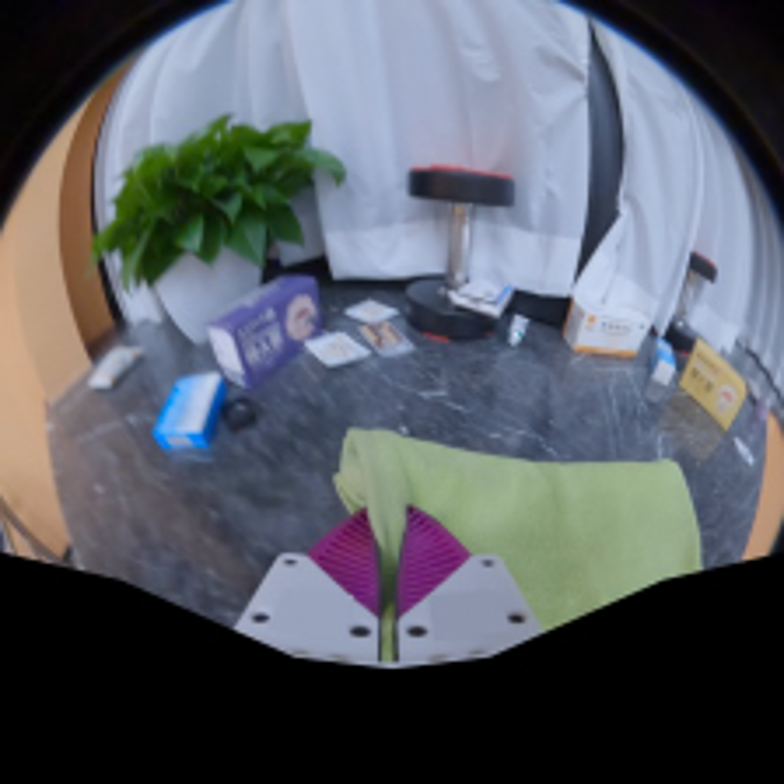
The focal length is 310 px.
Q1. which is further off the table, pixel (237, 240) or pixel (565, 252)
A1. Pixel (237, 240)

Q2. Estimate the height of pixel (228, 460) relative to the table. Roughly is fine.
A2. 0cm

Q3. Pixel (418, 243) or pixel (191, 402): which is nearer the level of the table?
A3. Pixel (191, 402)

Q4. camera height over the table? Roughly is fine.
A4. 24cm

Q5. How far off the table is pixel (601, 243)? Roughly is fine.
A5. 19cm

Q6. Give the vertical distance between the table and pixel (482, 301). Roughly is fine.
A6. 7cm

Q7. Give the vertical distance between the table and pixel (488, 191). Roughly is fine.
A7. 23cm

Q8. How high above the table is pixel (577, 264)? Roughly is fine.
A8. 13cm

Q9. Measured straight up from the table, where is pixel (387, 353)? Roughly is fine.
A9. 0cm

